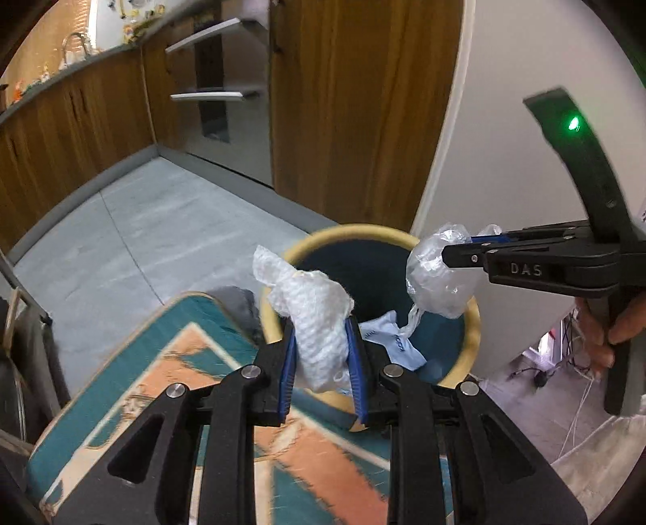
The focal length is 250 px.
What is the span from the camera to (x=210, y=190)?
0.903 meters

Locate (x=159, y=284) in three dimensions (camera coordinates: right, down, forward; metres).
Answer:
(-0.444, 0.053, 0.582)

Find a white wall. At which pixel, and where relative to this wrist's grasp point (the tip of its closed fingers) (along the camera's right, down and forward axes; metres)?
(504, 121), offset (0.207, -0.196, 0.055)

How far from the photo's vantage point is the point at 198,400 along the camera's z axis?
0.218ft

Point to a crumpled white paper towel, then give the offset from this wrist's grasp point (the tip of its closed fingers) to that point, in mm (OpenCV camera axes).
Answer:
(314, 319), offset (-2, -11, -22)

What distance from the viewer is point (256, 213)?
0.800 meters

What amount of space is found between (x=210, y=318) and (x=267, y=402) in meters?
0.241

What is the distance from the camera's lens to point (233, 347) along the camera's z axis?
0.251 metres

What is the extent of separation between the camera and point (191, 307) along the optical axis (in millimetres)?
281

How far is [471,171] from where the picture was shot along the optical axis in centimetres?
25.2

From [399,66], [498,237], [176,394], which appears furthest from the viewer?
[399,66]

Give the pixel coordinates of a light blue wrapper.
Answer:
(391, 347)

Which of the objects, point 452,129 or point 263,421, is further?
point 452,129

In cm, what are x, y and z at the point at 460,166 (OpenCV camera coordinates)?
(17.5, -12.3, 25.8)

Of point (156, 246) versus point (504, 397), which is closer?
point (504, 397)

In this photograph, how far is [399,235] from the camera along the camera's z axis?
34.8 centimetres

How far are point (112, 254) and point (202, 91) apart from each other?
641 millimetres

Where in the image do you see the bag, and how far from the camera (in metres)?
(435, 283), 0.197 metres

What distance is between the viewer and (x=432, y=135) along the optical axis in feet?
1.143

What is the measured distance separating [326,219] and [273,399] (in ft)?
1.963

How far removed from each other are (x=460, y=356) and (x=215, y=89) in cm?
88.1
